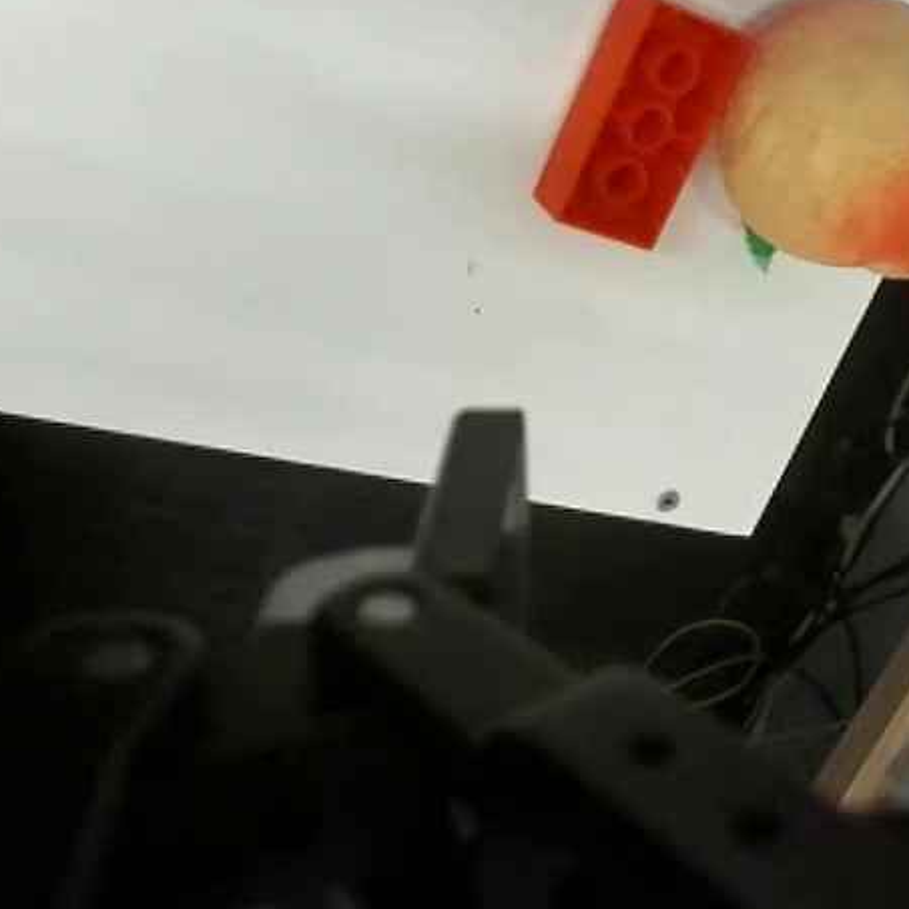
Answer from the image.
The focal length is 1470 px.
How long is it, the red block at (667, 61)?
(A) 26 mm
(B) 41 mm
(C) 64 mm
(D) 17 mm
-> C
how wide would u say the red block at (667, 61) is
(A) 80 mm
(B) 169 mm
(C) 37 mm
(D) 18 mm
-> C
Give me the depth of the red block at (667, 61).
(A) 609 mm
(B) 388 mm
-> B
